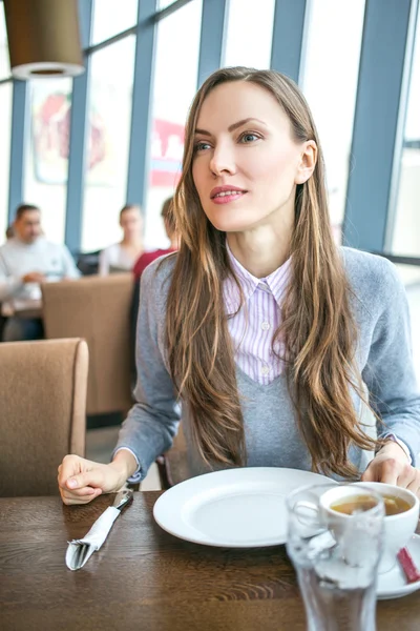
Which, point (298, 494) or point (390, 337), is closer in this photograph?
point (298, 494)

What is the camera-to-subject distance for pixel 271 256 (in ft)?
4.32

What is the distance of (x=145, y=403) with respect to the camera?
1.42 meters

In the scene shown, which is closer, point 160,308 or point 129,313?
point 160,308

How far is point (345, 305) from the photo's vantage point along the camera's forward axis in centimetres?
127

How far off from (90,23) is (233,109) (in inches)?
294

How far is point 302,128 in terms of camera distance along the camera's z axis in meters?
1.26

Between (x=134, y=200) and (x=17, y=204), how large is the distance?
284cm

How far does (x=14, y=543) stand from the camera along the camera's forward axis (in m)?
0.94

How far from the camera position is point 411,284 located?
12.7ft

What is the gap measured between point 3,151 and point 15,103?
0.67 m

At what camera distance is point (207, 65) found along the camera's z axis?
18.6 feet

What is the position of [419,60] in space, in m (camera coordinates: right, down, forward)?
(1.07, -1.30, 3.66)

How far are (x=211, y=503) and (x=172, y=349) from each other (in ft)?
1.25

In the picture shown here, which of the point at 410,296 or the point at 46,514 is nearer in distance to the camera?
the point at 46,514

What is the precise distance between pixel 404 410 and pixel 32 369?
754mm

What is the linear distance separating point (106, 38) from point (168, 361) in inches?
281

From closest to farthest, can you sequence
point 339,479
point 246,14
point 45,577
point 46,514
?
point 45,577
point 46,514
point 339,479
point 246,14

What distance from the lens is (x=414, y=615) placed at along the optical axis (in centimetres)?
74

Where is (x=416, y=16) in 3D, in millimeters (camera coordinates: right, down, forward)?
(1043, -1510, 3613)

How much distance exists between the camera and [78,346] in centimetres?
151

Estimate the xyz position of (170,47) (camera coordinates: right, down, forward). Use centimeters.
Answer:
(-36, -246, 657)

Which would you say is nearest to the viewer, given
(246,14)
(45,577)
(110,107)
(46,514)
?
(45,577)
